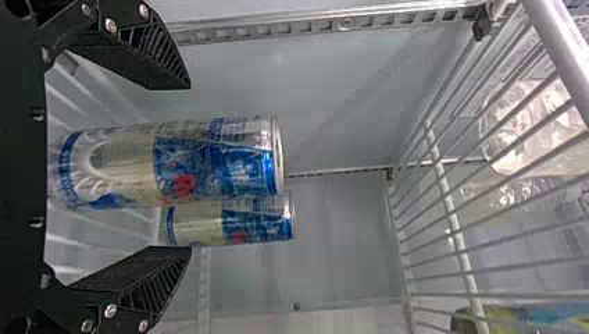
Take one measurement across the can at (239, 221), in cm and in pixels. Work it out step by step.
True size ≈ 13.2 cm
Edge pixels: (160, 230), (293, 215)
Size in pixels = √((293 − 160)² + (230 − 215)²) = 134 px
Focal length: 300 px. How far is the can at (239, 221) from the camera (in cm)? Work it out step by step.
Depth = focal length × true size ÷ size in pixels = 300 × 13.2 ÷ 134 = 29.6 cm
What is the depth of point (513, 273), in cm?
43.6
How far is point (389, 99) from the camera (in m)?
0.295
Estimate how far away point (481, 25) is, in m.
0.200
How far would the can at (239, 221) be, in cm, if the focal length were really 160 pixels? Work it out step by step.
Depth = focal length × true size ÷ size in pixels = 160 × 13.2 ÷ 134 = 15.8 cm
